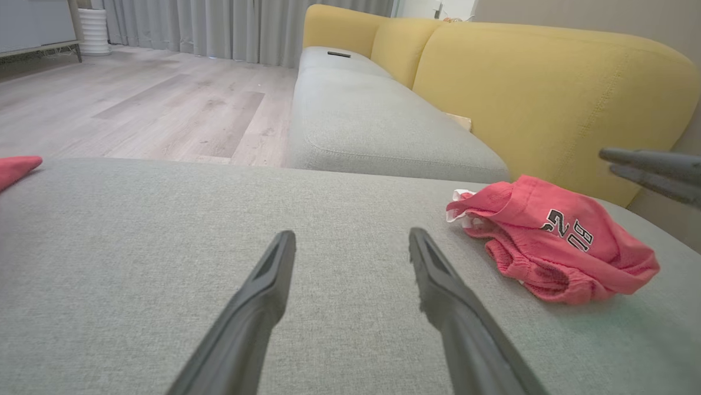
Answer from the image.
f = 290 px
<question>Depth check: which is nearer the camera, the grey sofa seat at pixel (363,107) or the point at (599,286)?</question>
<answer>point at (599,286)</answer>
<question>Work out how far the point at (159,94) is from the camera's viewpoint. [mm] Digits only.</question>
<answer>1874</answer>
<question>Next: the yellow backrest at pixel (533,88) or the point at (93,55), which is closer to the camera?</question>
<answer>yellow backrest at pixel (533,88)</answer>
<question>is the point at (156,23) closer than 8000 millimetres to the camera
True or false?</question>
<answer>true</answer>
